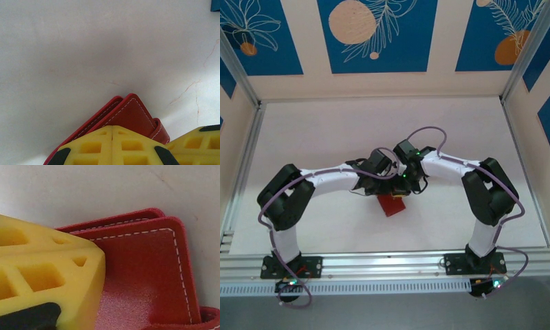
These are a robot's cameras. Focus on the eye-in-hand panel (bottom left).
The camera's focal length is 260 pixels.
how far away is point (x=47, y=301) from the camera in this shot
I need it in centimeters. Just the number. 6
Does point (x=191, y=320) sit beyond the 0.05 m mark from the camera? Yes
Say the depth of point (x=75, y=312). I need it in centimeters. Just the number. 6
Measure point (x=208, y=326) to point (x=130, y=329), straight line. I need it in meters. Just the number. 0.03
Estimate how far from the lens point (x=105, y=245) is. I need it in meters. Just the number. 0.09
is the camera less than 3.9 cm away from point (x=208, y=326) No
